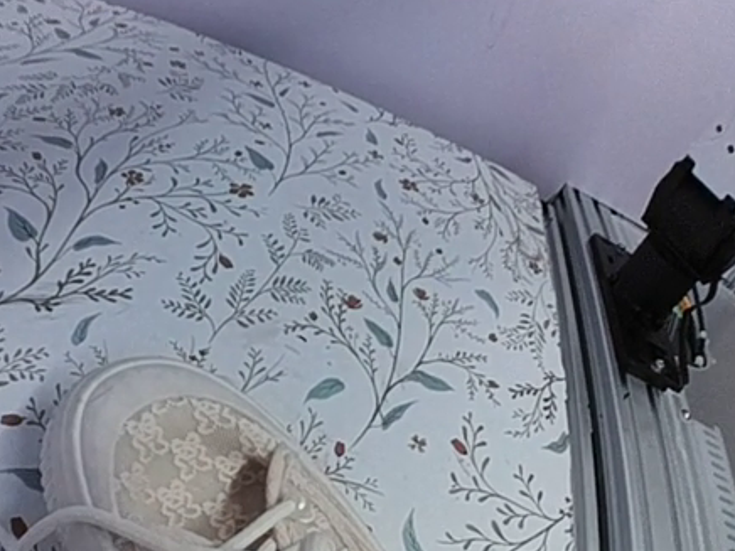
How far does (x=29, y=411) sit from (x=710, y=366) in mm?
557

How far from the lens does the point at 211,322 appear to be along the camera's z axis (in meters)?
0.290

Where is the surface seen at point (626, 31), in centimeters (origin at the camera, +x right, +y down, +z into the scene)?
(29.3, -27.1, 56.2)

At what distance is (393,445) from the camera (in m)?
0.278

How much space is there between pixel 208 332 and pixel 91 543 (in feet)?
0.479

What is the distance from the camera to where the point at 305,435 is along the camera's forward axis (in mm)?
262

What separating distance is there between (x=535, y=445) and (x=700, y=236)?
0.744ft

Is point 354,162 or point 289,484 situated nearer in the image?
point 289,484

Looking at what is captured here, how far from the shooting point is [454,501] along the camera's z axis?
26.8 centimetres

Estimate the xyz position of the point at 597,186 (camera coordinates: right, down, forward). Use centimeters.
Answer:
(28.8, -11.1, 67.6)

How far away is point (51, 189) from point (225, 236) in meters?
0.114

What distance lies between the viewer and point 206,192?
0.370 meters

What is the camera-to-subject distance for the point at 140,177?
1.167 feet

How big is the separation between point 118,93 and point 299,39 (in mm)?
258

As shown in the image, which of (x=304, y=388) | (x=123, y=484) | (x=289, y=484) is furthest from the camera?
(x=304, y=388)

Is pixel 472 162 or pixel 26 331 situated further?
pixel 472 162

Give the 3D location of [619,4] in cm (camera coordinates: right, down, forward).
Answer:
(28.1, -29.5, 54.6)

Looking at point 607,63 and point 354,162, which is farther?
point 607,63

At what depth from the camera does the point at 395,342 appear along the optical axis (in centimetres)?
33.6

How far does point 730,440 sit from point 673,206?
0.203 metres

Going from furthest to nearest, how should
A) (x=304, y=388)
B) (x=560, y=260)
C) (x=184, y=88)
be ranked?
(x=560, y=260) > (x=184, y=88) > (x=304, y=388)

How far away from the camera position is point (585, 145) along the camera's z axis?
2.121 feet

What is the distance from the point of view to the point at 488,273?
1.438ft
